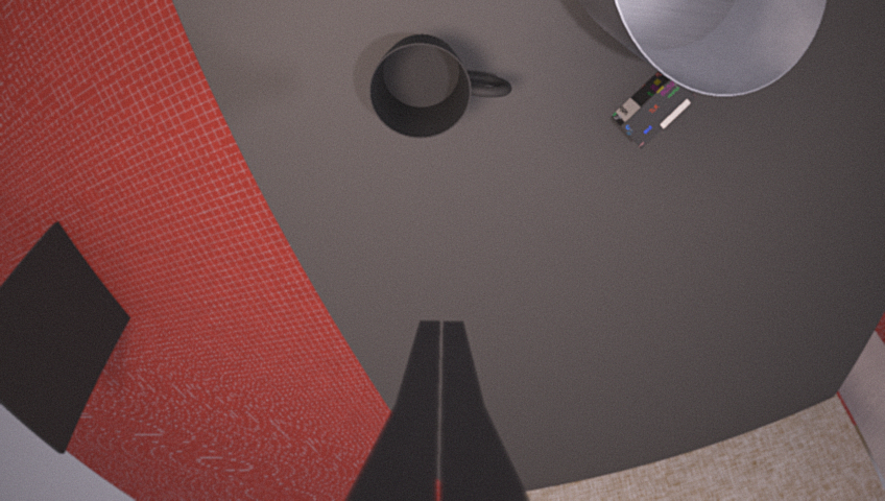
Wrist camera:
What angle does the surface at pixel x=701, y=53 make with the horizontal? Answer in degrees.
86
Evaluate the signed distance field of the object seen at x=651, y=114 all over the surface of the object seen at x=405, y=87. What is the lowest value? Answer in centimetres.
12.5
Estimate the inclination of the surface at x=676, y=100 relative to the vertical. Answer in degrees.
90
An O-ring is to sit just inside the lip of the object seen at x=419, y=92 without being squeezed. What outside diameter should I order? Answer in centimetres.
8.4
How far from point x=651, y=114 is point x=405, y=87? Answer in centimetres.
25.2
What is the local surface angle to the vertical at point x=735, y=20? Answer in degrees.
4
